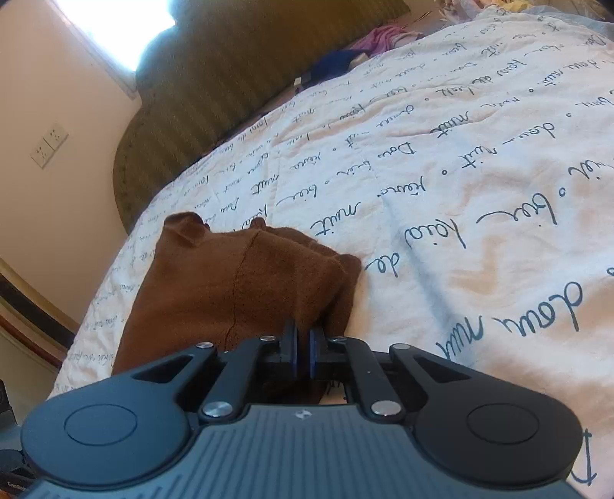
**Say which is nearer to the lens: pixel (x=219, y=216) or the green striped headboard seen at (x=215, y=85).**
pixel (x=219, y=216)

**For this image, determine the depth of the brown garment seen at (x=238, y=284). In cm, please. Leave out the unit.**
16

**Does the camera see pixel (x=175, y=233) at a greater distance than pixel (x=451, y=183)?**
Yes

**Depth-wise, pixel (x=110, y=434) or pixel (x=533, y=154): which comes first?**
pixel (x=110, y=434)

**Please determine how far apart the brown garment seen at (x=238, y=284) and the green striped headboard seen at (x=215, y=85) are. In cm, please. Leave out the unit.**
107

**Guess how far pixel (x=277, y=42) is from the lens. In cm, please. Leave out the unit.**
99

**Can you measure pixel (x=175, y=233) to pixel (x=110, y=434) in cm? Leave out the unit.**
26

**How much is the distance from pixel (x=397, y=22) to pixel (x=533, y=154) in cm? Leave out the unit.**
162

